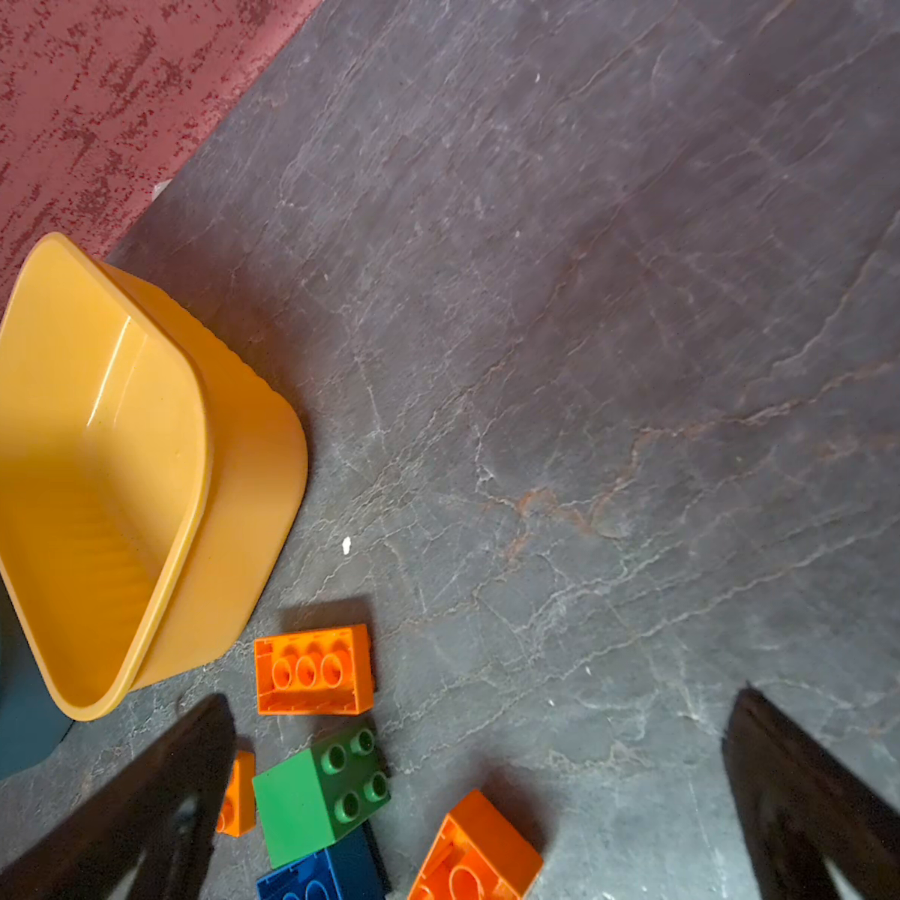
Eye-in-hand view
If a horizontal line sweeps up the photo from its bottom edge, which would it touch first, the orange lego at (314, 667) or the orange brick at (239, 826)?
Answer:
the orange brick
Seen from the wrist camera, if a straight sideways move brings the gripper against the orange brick at (239, 826), which side of the orange brick at (239, 826), right or left, gets touched?
Answer:
right
